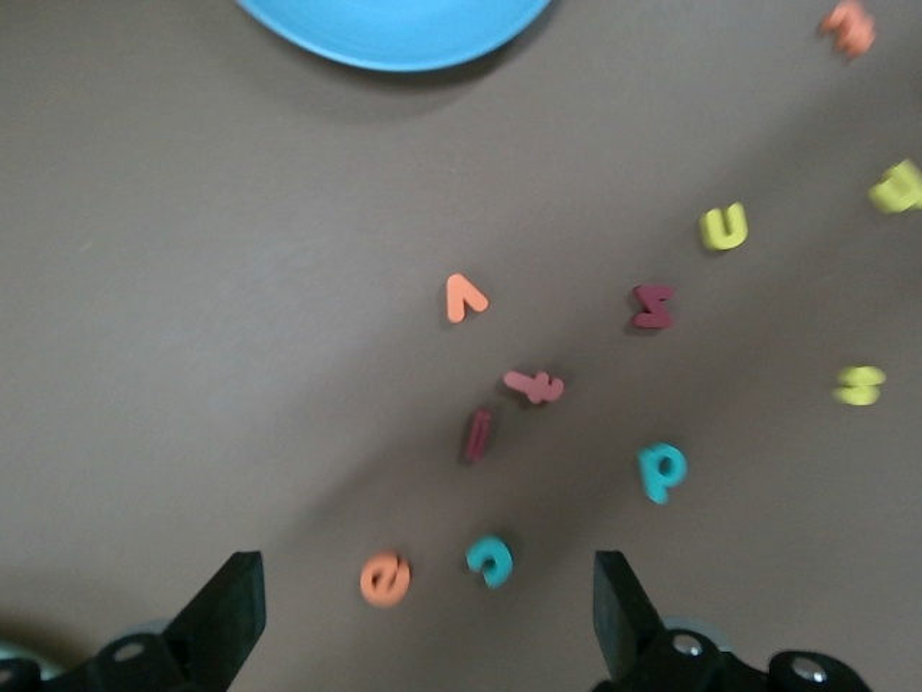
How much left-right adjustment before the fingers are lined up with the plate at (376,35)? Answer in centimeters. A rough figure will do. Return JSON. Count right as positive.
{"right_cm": -4}
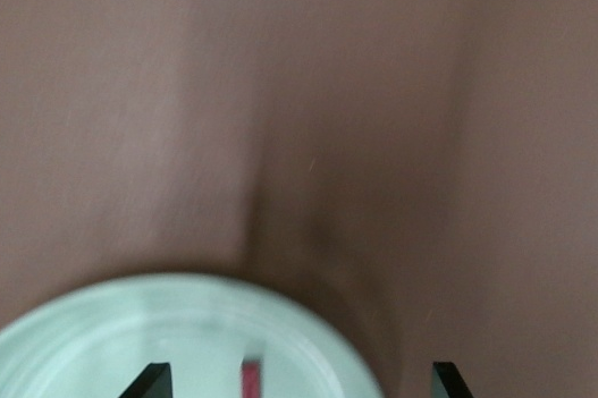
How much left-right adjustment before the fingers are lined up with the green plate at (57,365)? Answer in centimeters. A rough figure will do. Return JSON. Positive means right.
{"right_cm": -11}
